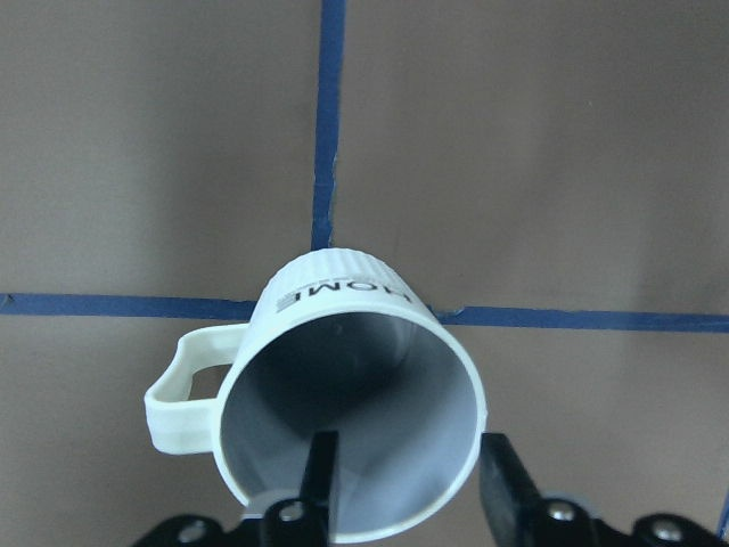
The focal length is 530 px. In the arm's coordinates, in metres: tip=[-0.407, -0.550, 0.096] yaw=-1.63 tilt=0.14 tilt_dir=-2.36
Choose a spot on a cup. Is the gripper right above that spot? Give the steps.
Cup: at (343, 352)
Where the gripper would land: (374, 354)
Offset right in the picture ~ -0.015 m
Offset up in the picture ~ 0.002 m
Picture right, in the arm's axes = (cos(yaw), sin(yaw)) = (cos(-1.63), sin(-1.63)) = (-0.059, -0.998)
Picture up, in the arm's axes = (-sin(yaw), cos(yaw)) = (0.998, -0.059)
Move = offset right * picture right + offset up * picture up = -0.015 * (-0.059, -0.998) + 0.002 * (0.998, -0.059) = (0.003, 0.015) m
New position = tip + move = (-0.407, -0.550) + (0.003, 0.015) = (-0.404, -0.535) m
Length of the move = sqrt(0.003**2 + 0.015**2) = 0.015 m
Lined up (within 0.02 m)? 0.015 < 0.02, so yes
